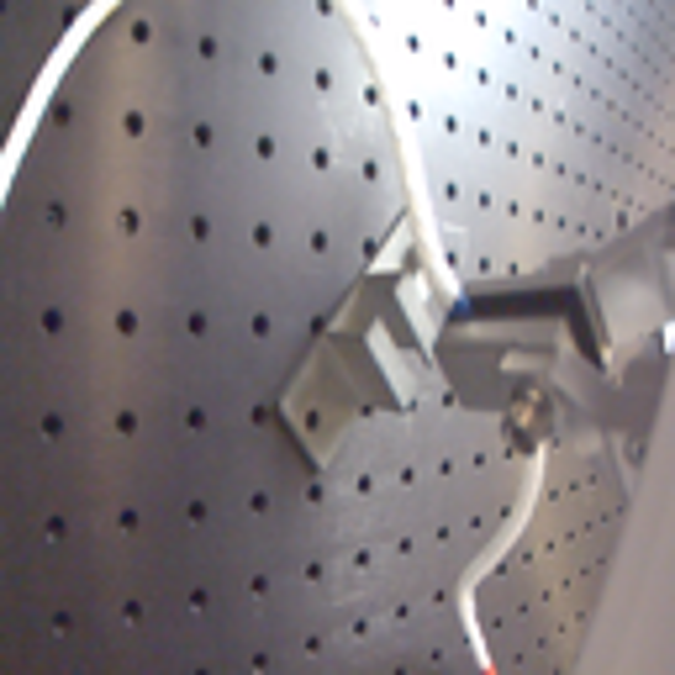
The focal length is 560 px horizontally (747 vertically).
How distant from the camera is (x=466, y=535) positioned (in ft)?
0.874

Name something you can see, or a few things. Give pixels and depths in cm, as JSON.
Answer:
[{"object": "fixture", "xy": [377, 355], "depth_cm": 19.1}]

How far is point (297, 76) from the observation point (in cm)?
20.1

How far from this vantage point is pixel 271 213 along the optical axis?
197 millimetres

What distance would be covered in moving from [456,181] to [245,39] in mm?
114

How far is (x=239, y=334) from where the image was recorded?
191 mm

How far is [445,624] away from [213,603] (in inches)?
5.01

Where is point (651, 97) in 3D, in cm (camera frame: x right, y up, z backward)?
(26.2, 15.6, -40.6)

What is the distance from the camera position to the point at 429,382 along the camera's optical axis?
24.7cm

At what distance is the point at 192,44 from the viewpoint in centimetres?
17.5

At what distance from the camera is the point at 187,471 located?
18.0cm

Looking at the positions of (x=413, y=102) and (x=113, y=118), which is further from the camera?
(x=413, y=102)

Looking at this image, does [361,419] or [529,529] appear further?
[529,529]

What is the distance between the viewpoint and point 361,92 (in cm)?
21.9

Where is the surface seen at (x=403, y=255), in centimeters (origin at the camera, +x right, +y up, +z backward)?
(2.5, 2.7, -23.0)

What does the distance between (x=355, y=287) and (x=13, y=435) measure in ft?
0.430

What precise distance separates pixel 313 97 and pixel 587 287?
0.132 metres

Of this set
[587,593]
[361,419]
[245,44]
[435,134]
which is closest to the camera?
[245,44]
